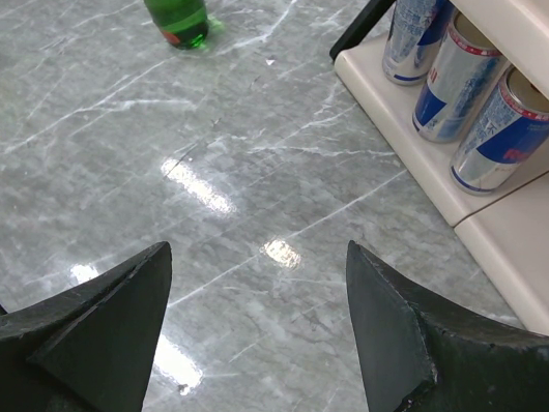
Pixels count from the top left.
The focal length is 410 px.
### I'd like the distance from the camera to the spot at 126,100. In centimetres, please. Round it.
51 centimetres

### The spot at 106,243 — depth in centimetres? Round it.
45 centimetres

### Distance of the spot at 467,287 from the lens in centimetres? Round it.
39 centimetres

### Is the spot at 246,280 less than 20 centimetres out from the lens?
nope

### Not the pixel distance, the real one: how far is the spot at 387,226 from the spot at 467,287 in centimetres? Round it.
9 centimetres

